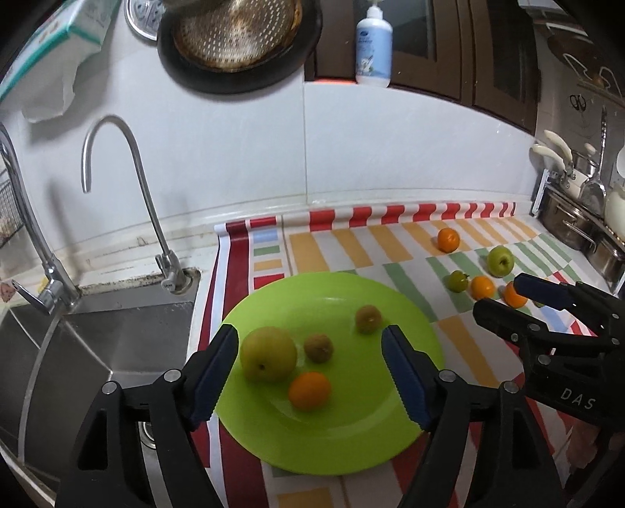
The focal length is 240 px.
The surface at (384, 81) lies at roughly 0.29 m from the camera.
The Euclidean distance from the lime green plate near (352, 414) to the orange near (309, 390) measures 0.05 m.
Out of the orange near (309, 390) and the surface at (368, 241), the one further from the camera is the surface at (368, 241).
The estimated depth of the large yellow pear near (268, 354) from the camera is 0.18 m.
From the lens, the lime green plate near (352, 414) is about 0.17 m away.
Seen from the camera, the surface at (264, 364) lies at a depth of 0.18 m.
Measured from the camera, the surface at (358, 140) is 0.34 m away.
